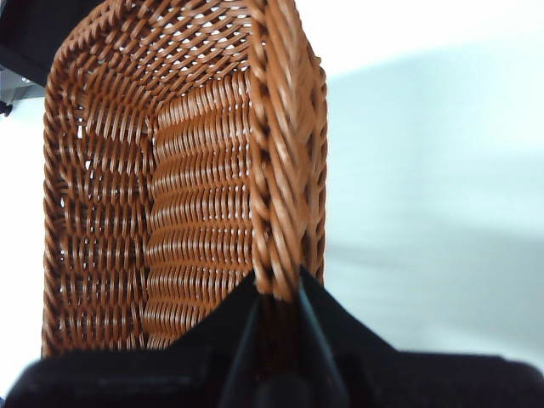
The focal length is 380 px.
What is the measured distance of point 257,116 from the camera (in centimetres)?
11.7

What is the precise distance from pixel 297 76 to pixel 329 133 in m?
0.22

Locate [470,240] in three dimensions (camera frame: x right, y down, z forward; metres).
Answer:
(0.125, 0.024, 0.252)

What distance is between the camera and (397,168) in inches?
11.51

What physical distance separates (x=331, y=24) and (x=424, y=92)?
0.13 meters

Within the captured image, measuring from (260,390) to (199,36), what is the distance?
18.1 cm

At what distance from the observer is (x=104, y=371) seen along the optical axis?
54 millimetres

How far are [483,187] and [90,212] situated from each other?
25.5cm

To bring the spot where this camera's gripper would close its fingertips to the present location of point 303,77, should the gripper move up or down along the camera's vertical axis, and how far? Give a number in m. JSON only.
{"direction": "up", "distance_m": 0.071}

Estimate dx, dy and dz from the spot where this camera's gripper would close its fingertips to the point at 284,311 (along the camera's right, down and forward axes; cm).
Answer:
(0.1, 0.1, -1.4)

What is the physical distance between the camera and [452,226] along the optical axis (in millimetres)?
260

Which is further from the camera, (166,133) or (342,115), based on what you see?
(342,115)

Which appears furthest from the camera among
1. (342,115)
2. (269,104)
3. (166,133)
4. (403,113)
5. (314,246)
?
(342,115)

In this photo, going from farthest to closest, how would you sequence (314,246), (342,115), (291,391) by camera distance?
(342,115) > (314,246) > (291,391)

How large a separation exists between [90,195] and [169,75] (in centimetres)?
9.0

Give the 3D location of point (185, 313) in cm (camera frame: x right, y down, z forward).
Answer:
(-5.3, 6.3, 21.9)

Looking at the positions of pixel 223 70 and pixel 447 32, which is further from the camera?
pixel 447 32

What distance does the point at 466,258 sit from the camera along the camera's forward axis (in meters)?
0.25

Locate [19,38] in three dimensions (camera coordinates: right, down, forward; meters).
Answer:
(-0.330, -0.210, 0.488)

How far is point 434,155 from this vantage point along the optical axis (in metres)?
0.28

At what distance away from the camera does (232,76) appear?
21.9cm

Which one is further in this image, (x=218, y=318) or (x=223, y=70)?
(x=223, y=70)

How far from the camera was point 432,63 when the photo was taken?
30.6cm

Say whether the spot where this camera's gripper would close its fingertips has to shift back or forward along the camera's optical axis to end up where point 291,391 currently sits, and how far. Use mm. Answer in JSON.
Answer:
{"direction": "back", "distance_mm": 37}

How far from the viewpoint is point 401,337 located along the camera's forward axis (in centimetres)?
25.6

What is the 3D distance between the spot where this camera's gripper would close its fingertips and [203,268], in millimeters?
102

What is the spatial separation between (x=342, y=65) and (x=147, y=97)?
18.5cm
